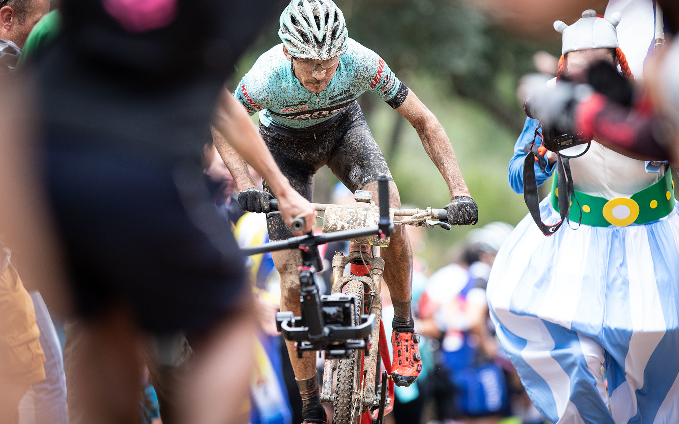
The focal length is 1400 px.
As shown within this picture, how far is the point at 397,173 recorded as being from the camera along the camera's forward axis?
44.0 metres

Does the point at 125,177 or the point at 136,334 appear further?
the point at 136,334

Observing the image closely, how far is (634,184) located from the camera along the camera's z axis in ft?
27.4

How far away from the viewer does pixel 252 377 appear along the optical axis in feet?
14.2

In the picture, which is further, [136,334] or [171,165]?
[136,334]

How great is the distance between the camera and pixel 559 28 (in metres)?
7.74

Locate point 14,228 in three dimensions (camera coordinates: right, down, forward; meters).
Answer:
(-0.88, 0.04, 3.79)

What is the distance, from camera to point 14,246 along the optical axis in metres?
3.91

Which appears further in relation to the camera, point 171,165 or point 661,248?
point 661,248

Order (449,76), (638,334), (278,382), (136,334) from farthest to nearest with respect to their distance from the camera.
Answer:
(449,76) → (278,382) → (638,334) → (136,334)

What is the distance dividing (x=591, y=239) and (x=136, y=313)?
201 inches

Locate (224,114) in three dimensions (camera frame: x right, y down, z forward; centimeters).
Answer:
(-41, -35, 501)

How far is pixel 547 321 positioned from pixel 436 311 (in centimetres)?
478

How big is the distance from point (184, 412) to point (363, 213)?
12.1ft

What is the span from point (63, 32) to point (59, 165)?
408 millimetres

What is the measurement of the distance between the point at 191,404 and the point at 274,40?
60.5 ft

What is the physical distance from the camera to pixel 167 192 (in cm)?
362

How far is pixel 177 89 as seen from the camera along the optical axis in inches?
148

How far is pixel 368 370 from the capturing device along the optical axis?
8.40m

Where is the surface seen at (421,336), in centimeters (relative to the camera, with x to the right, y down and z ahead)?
(77, 117, 1323)

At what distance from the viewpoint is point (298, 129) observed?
9280 mm

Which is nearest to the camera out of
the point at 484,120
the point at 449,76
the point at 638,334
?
the point at 638,334

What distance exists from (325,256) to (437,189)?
1571 inches
